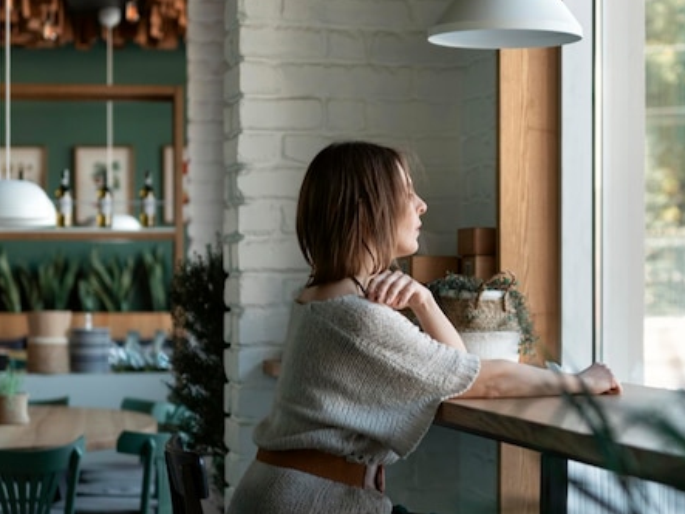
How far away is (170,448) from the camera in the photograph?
2.35 metres

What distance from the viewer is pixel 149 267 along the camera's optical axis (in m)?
12.7

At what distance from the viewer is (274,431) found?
2.29 metres

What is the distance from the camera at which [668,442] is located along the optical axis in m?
0.41

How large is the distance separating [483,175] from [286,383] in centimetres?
138

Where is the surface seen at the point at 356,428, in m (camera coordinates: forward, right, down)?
(2.23, 0.02, 0.27)

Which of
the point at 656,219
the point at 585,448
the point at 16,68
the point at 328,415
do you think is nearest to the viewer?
the point at 585,448

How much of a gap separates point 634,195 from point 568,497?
92cm

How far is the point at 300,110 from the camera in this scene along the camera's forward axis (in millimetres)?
3656

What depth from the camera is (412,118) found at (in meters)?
3.70

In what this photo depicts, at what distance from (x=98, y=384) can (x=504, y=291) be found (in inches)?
203

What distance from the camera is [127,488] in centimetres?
578

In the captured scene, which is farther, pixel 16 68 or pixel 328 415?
pixel 16 68

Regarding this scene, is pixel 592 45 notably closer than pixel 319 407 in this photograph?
No

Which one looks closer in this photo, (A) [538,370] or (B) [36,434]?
(A) [538,370]

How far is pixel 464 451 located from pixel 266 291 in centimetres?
66

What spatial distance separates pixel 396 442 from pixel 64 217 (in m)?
6.61

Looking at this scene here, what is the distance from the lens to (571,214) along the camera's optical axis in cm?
329

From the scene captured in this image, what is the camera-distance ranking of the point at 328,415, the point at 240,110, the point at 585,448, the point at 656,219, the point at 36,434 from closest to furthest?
1. the point at 585,448
2. the point at 328,415
3. the point at 656,219
4. the point at 240,110
5. the point at 36,434

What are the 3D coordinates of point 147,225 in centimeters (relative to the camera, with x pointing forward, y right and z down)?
(884, -122, -20)

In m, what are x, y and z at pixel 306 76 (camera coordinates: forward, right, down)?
(3.65, -0.09, -0.47)

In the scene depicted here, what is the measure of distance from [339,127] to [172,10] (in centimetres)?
643

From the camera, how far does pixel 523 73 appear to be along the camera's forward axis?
10.8 feet
